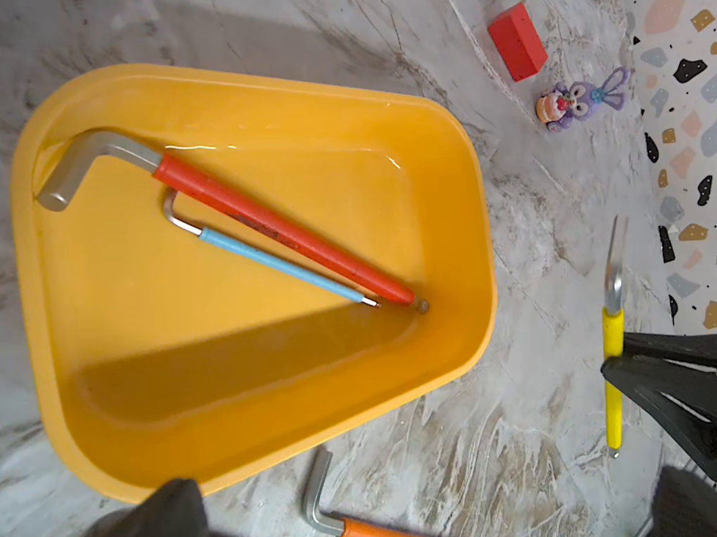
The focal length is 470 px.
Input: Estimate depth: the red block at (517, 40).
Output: 16.0 in
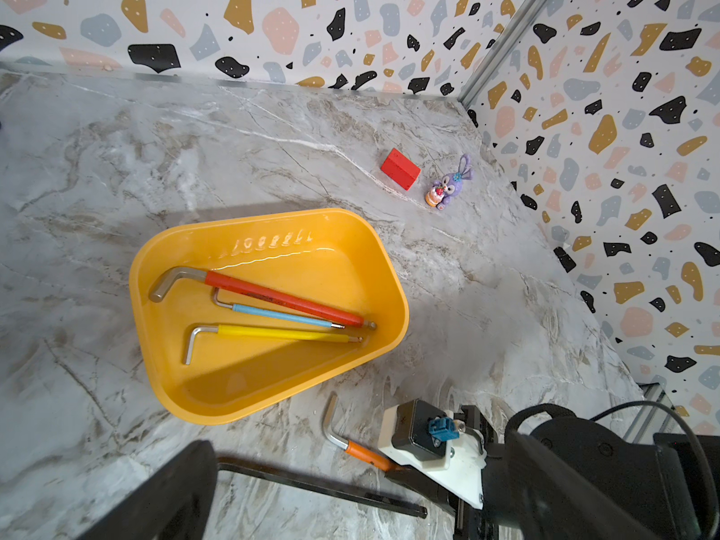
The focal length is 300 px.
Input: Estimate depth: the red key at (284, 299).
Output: 12.9 in
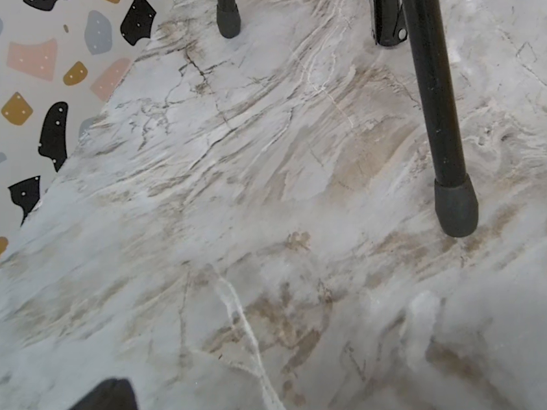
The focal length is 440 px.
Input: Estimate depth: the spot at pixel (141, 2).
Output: 18.6 in
